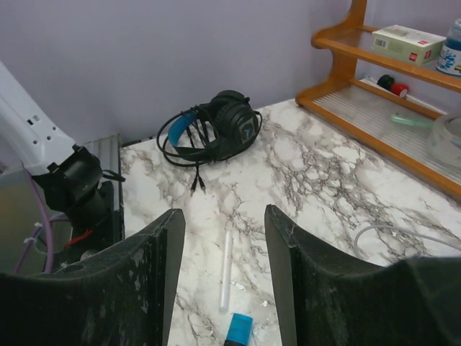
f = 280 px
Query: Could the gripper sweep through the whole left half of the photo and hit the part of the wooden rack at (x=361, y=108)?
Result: no
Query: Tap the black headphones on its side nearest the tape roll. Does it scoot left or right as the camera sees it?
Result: left
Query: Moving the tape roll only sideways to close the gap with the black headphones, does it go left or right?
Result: left
